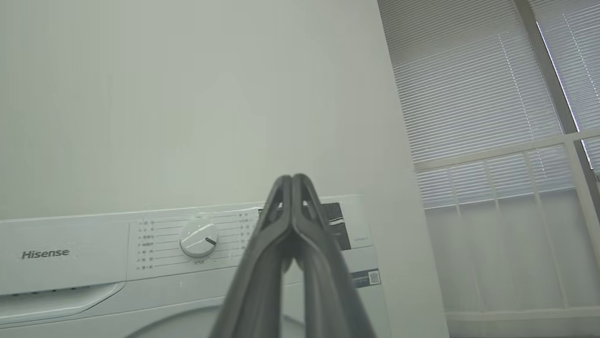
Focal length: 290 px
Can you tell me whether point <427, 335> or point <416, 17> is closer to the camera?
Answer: point <427, 335>
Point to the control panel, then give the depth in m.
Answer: <199, 239>, 0.45 meters
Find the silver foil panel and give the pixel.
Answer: not in view
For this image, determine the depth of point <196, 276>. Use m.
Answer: 0.43
